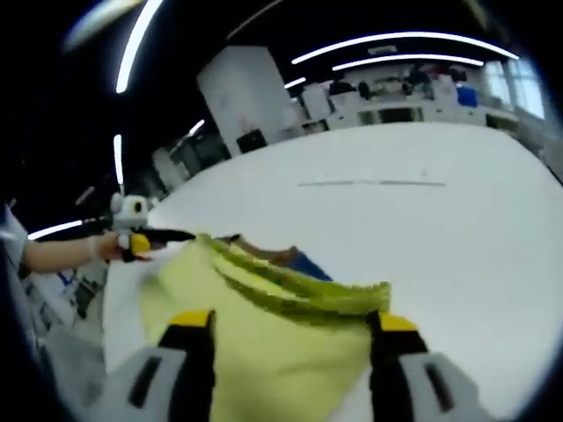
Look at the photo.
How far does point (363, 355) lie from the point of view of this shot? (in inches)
Looks like 3.9 inches.

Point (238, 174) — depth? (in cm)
Estimated at 74.3 centimeters.

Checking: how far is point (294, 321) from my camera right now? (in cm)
Around 14.3 centimeters.

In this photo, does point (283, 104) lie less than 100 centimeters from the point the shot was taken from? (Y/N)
N

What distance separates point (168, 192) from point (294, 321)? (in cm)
approx 597.8 centimeters

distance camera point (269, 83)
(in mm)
Somewhere near 2371 millimeters.

